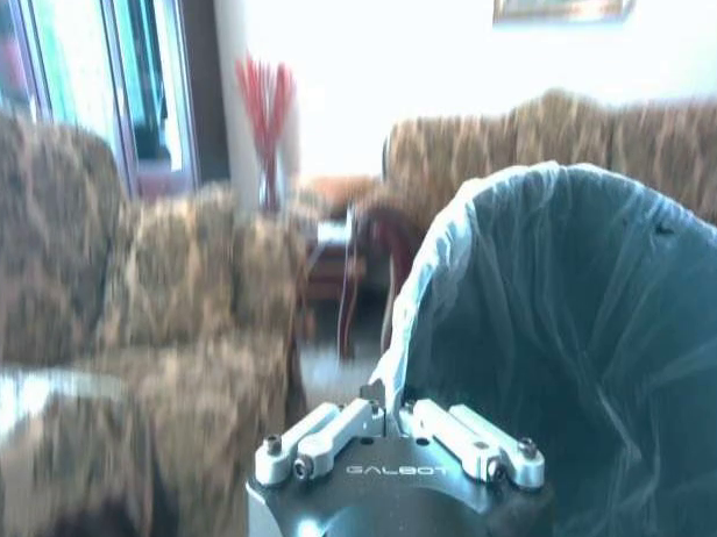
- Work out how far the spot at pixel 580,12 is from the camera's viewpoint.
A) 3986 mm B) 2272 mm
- B
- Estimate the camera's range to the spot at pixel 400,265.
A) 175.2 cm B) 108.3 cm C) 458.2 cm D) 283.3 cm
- A
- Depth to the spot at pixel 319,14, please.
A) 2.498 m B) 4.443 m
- A
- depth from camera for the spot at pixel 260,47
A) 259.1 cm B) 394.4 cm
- A
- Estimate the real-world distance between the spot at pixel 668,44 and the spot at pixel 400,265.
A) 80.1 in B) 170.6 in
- A
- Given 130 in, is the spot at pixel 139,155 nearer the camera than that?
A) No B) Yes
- B
